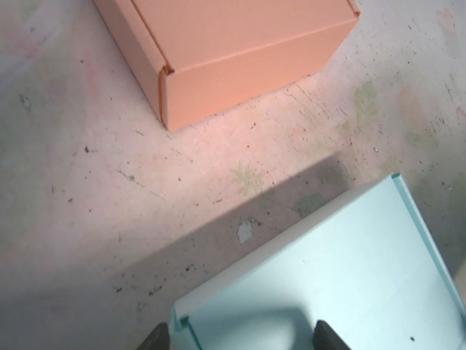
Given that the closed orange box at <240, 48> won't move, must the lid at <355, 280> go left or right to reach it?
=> left
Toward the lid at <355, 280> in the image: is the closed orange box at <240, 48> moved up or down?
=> down
